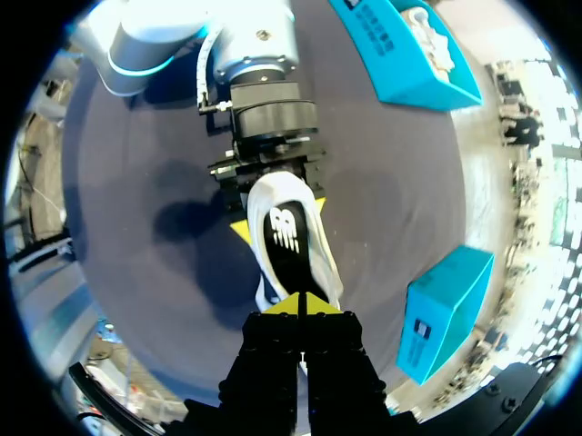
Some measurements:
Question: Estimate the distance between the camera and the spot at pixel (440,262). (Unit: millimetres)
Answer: 433

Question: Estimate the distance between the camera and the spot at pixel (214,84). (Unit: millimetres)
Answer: 204

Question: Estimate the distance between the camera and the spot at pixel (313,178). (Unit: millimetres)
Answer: 229

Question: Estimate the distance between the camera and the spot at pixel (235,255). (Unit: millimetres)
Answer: 256

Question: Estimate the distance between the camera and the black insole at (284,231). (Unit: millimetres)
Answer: 235

